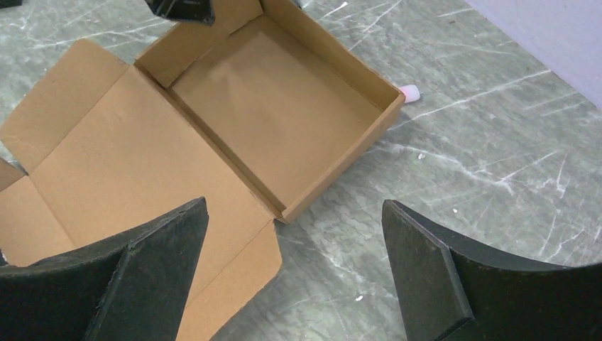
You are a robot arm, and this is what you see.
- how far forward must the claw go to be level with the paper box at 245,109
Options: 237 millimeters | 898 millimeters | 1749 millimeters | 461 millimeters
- 237 millimeters
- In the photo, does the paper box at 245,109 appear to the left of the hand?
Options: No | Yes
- Yes
